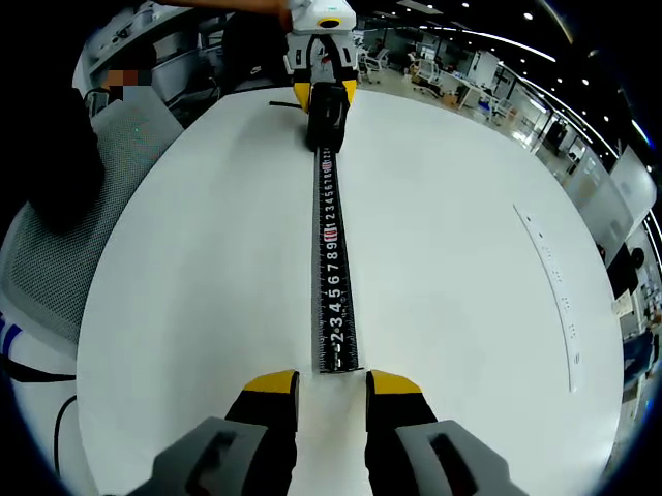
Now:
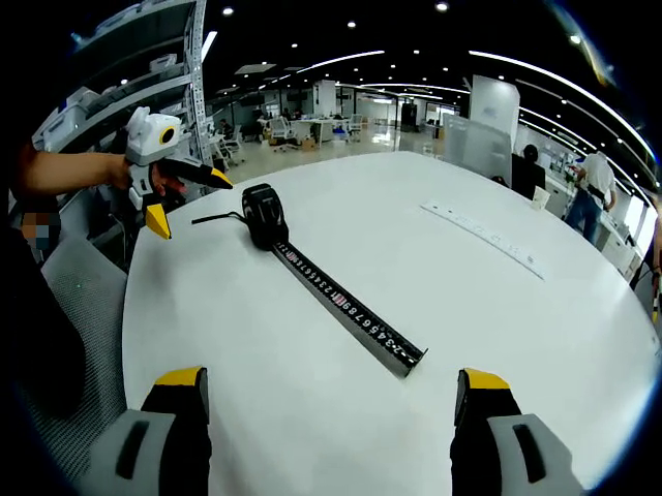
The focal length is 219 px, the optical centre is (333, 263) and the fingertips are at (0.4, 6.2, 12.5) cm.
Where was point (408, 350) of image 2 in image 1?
[347, 349]
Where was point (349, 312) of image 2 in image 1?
[326, 255]
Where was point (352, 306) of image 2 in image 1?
[336, 249]
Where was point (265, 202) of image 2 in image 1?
[327, 100]
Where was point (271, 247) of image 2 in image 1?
[315, 148]
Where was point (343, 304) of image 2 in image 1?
[330, 242]
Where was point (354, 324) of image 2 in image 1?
[318, 272]
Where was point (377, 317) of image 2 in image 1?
[348, 282]
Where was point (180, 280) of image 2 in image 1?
[220, 149]
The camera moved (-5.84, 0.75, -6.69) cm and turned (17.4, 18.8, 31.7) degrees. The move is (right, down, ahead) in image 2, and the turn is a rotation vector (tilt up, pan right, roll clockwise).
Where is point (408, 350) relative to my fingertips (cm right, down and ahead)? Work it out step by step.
In image 1: (347, 349)
Lens distortion: too large to triangulate
Depth by eye: about 17.3 cm
Right of the camera: about 6.6 cm
Down from the camera: about 7.6 cm
Offset = (right, down, depth) - fingertips = (6.6, 7.6, 17.3) - (0.4, 6.2, 12.5) = (6.2, 1.4, 4.8) cm
Between the fingers? no
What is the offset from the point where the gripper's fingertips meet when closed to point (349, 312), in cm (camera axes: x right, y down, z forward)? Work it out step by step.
In image 1: (326, 255)
Lens distortion: small
Without the rotation = (326, 255) rotated by (-17.4, -18.8, -31.7) degrees = (268, 348)
Parallax in x = 268 - 349 = -81 px
Pixels from centre = 268 - 333 = -65 px
Depth = (focal length * move right - pixels from centre * move ahead) / parallax = (219 * (-5.84) - (-65) * (-6.69)) / (-81) = (-1278.96 - 434.85) / (-81) = -1713.81 / (-81) = 21.2 cm
Right of the camera = (x - centre x) * depth / focal length = (349 - 333) * 21.2 / 219 = 1.5 cm
Down from the camera = (y - centre y) * depth / focal length = (312 - 263) * 21.2 / 219 = 4.7 cm
Offset = (right, down, depth) - fingertips = (1.5, 4.7, 21.2) - (0.4, 6.2, 12.5) = (1.1, -1.5, 8.7) cm
Between the fingers? no
